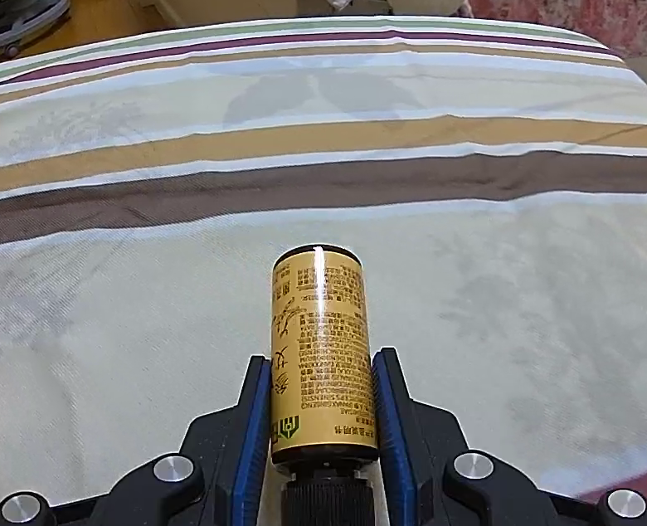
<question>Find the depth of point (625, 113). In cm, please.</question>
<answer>The depth is 26.2 cm.</answer>
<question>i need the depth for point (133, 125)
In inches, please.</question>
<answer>Its depth is about 9.3 in.</answer>
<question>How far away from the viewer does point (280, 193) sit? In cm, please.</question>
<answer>The depth is 20.4 cm.</answer>
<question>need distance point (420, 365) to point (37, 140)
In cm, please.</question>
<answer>About 21.8 cm, straight-line.</answer>
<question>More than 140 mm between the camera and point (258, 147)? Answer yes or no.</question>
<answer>yes</answer>
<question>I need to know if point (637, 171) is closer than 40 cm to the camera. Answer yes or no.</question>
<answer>yes</answer>
